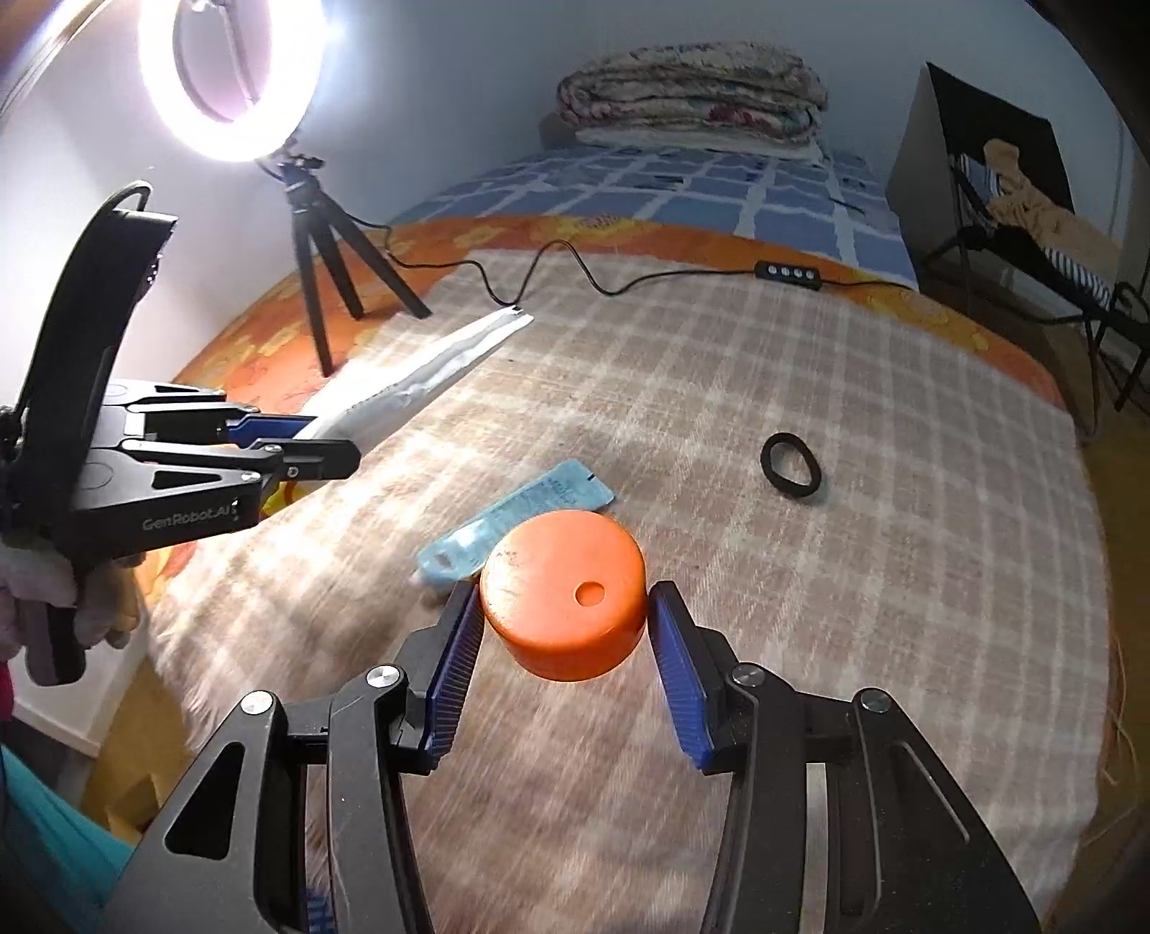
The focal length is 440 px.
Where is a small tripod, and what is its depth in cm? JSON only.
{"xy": [324, 238], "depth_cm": 31.9}
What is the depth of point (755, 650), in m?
0.169
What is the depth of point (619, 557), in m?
0.114
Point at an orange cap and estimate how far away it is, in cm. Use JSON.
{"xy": [565, 593], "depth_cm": 11.0}
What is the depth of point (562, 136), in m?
1.055
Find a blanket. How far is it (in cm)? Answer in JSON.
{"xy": [791, 611], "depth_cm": 17.7}
